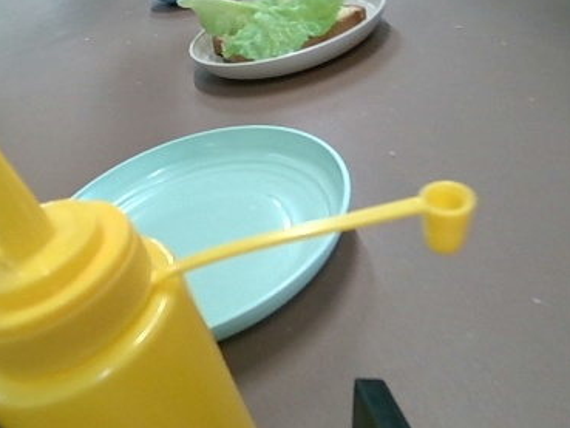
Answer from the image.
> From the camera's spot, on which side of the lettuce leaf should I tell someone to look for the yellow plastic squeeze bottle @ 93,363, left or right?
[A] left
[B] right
A
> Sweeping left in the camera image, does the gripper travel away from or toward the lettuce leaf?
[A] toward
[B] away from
B
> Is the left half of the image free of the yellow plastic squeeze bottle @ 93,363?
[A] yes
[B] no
B
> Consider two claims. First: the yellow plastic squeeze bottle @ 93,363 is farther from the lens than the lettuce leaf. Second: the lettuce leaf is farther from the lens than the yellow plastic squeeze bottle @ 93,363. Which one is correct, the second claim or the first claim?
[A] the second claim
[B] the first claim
A
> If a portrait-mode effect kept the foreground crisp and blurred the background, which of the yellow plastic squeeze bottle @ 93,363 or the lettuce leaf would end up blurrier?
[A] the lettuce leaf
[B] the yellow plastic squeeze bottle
A
